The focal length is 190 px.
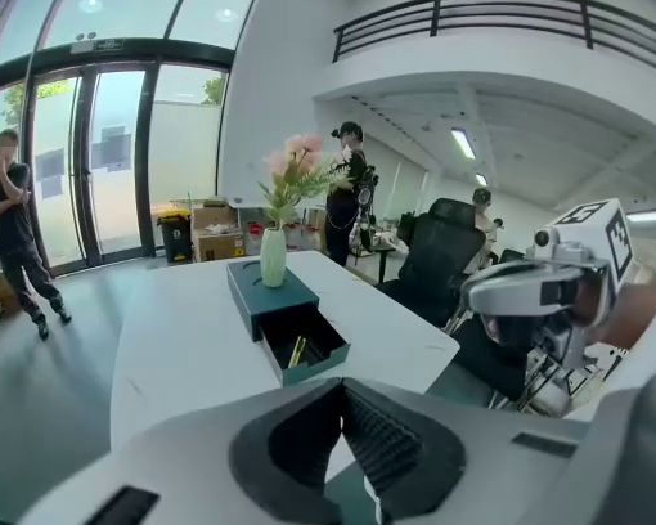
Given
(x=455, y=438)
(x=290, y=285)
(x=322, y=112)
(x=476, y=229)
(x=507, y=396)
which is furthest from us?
(x=322, y=112)

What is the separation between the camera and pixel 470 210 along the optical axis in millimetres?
1131

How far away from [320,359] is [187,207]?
295.5 cm

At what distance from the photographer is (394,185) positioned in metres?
4.80

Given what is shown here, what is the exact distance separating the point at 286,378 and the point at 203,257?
198.7 cm

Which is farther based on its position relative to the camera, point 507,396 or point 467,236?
point 467,236

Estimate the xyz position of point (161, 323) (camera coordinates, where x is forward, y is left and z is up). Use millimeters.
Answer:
(343, 368, -123)

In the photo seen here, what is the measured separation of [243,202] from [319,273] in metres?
2.07

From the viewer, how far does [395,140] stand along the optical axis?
3956mm

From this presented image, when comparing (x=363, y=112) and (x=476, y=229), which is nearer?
(x=476, y=229)

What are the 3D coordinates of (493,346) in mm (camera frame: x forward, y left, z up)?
(858, -983, -482)

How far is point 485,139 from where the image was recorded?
99.37 inches

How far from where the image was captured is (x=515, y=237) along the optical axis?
3543 millimetres

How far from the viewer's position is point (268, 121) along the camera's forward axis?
2344mm

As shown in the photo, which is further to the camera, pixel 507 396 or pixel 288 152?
pixel 507 396

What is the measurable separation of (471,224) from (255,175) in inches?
102.14

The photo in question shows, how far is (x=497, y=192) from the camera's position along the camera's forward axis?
3.88 metres

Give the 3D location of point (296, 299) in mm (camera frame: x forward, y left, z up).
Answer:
(400, 67, -76)

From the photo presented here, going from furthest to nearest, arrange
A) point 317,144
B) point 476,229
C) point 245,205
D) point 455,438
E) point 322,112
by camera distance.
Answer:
point 322,112, point 245,205, point 476,229, point 317,144, point 455,438

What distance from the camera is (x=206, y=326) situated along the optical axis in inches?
14.56

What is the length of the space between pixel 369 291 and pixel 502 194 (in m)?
5.60

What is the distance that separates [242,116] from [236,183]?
2.887ft

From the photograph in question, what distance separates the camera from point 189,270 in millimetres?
566
